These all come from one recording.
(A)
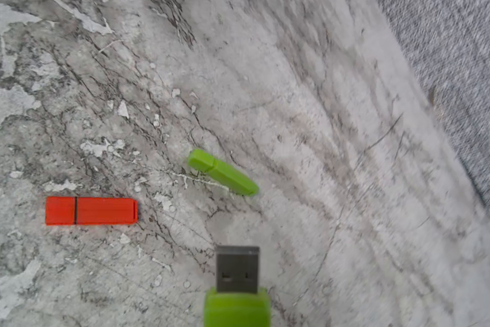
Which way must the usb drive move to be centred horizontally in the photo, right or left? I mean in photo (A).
Right

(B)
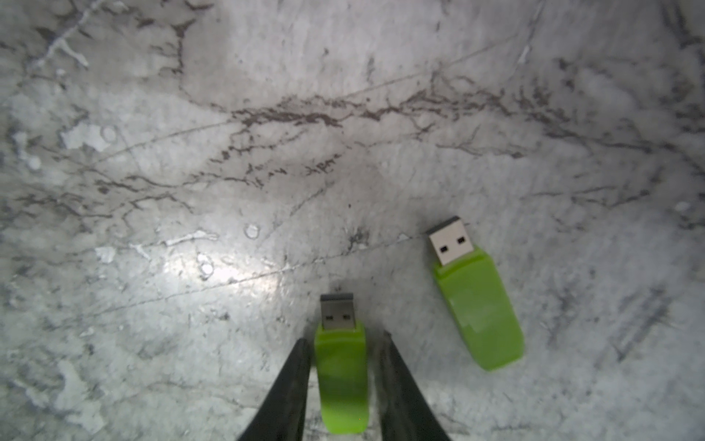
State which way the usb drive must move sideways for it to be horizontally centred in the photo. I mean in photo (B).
Left

